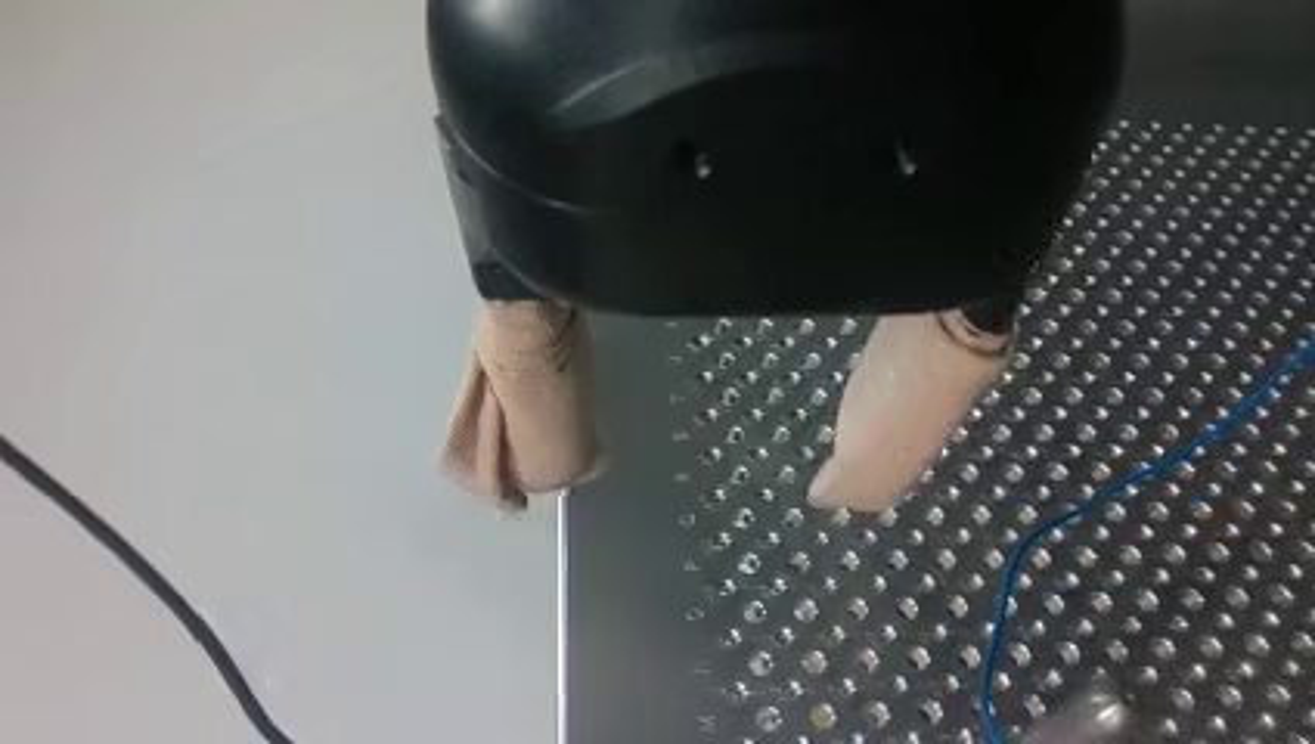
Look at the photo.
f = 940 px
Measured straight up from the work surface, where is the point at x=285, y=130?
0.000 m
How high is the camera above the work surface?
0.343 m
